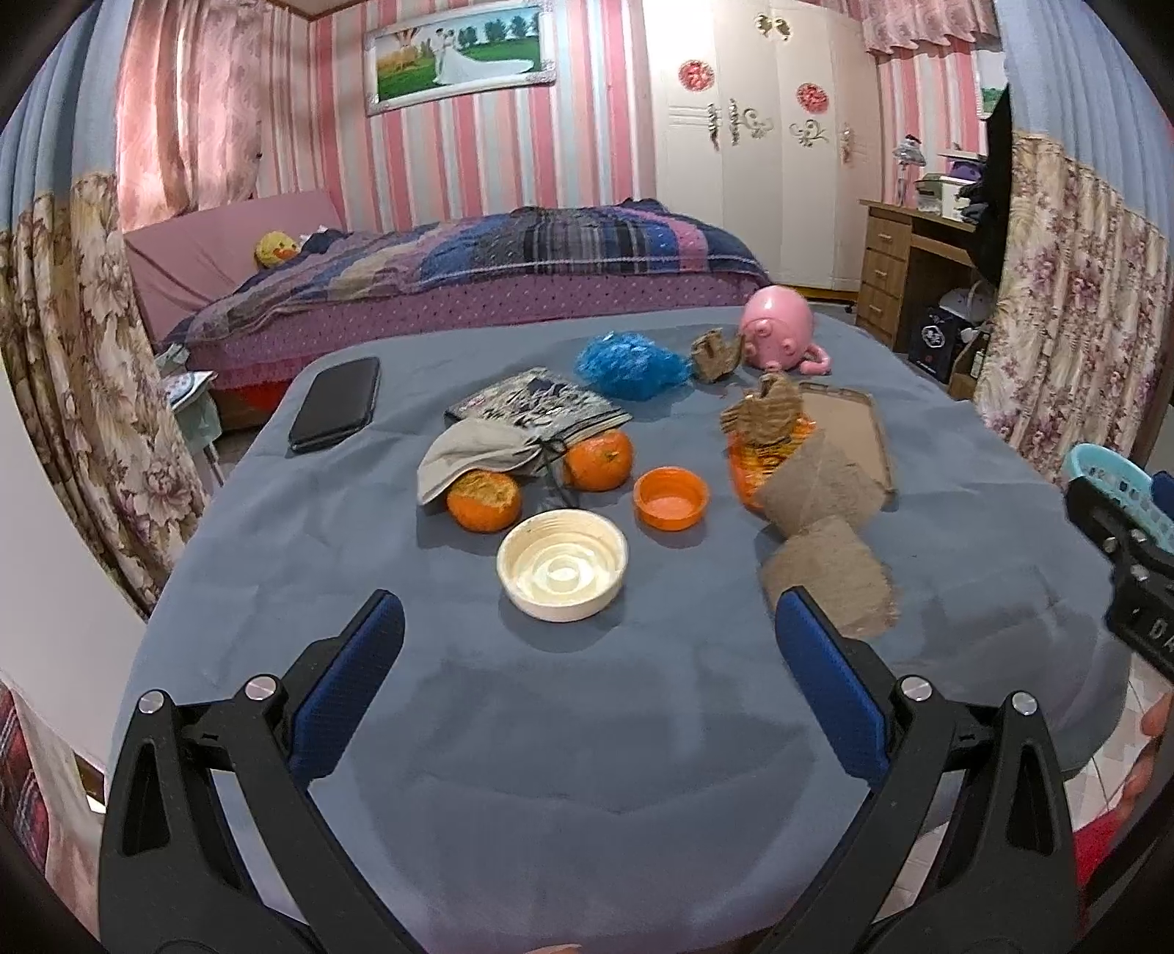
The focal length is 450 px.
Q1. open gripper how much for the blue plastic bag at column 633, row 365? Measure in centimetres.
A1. About 5.8 cm.

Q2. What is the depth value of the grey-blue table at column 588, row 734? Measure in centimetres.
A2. About 15.6 cm.

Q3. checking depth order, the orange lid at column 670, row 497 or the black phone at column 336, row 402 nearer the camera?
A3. The orange lid.

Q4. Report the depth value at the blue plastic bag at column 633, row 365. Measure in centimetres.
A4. About 35.5 cm.

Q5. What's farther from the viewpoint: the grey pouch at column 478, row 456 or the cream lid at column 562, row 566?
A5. The grey pouch.

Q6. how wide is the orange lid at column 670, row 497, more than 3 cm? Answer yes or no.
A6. Yes.

